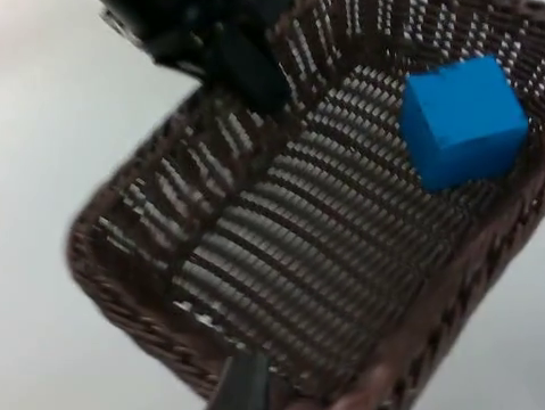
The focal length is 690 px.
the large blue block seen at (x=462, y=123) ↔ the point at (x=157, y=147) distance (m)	0.189
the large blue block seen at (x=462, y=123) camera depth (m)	0.435
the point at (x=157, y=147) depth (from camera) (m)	0.426
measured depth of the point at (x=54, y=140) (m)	0.556
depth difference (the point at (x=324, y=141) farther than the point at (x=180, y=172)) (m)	0.071
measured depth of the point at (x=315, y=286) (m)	0.463
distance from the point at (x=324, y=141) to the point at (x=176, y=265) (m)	0.147
